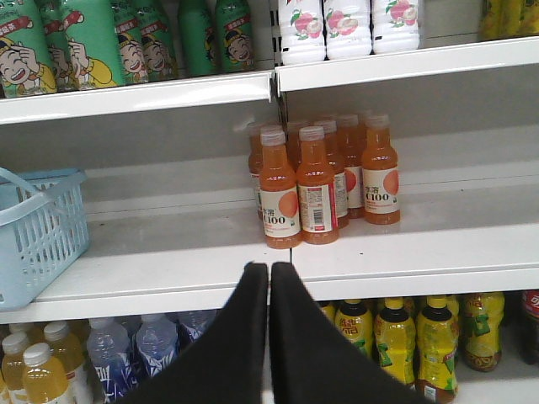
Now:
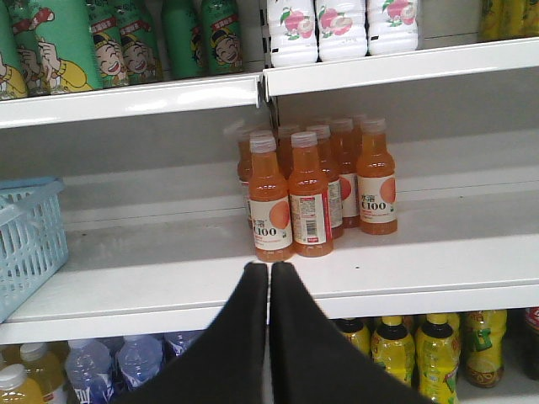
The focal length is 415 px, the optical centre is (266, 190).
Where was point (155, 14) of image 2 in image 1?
[171, 15]
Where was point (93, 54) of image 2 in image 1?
[118, 53]
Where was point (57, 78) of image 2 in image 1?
[86, 75]
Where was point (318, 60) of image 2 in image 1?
[326, 58]
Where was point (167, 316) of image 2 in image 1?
[184, 296]
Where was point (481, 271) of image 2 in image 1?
[477, 257]
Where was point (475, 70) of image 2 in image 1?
[470, 67]
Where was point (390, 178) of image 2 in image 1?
[393, 171]
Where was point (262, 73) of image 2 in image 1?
[274, 71]
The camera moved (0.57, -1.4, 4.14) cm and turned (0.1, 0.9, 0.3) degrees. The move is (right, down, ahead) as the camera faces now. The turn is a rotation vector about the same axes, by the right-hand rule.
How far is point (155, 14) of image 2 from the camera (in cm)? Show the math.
In image 1: (171, 15)
Lens distortion: small
Without the rotation = (171, 15) rotated by (-0.1, -0.9, -0.3) degrees = (163, 16)
Disparity in x = 163 - 155 = 8 px, too small to triangulate
Estimated depth ≈ 77.3 cm
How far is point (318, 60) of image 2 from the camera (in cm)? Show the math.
In image 1: (326, 58)
Lens distortion: small
Without the rotation = (326, 58) rotated by (-0.1, -0.9, -0.3) degrees = (319, 59)
Disparity in x = 319 - 318 = 1 px, too small to triangulate
Estimated depth ≈ 56.0 cm
